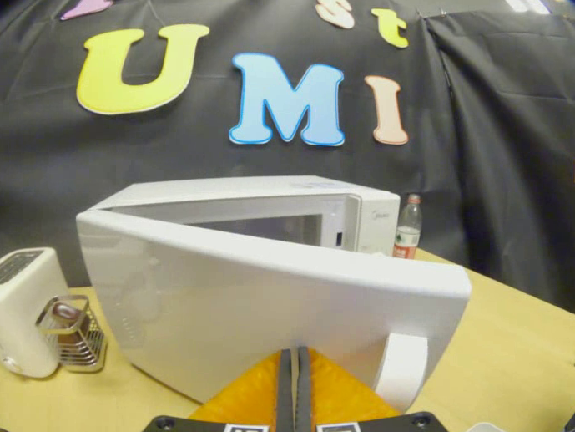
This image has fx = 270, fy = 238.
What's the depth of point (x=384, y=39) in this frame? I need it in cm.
79.8 centimetres

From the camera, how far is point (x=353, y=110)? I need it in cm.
80.2 centimetres

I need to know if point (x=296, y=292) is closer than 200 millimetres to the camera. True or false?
true

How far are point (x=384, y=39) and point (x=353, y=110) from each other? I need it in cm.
44.7 centimetres

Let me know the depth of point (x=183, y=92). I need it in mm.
571 millimetres

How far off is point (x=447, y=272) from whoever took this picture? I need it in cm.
12.0 centimetres

